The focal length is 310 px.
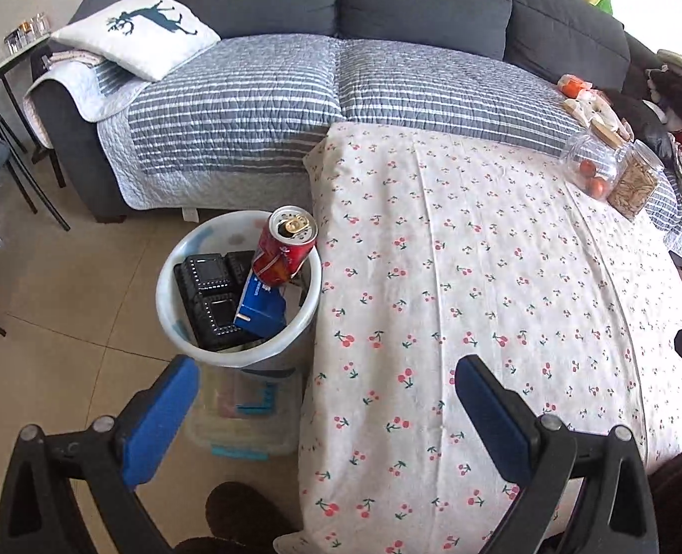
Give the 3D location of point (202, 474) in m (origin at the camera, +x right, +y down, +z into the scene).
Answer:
(-0.248, 0.366, 0.438)

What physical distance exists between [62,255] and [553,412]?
121.8 centimetres

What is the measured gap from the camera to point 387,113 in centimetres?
49.3

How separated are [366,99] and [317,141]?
122 mm

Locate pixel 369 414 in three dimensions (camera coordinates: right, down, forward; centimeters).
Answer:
(2.4, 11.4, 23.8)

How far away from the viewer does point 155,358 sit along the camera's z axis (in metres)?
0.56

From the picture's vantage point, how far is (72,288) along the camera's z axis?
0.63 meters

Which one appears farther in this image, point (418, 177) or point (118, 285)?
point (118, 285)

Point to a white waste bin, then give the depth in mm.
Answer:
[170,276], 318 mm

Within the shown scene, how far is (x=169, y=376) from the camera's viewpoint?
8.6 cm

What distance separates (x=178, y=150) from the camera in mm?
537

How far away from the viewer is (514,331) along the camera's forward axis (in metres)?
0.28

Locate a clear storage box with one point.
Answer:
[244, 417]

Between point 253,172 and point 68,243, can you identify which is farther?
point 68,243

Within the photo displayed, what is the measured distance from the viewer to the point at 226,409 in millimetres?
408

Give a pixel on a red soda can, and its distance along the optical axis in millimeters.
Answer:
(284,249), 288 millimeters

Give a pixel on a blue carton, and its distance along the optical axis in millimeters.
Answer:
[261, 309], 315 millimeters

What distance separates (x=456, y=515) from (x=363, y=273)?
0.25 m

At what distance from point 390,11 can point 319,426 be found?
1038 mm

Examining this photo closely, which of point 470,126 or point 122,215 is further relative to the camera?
point 122,215

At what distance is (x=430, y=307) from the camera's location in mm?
293
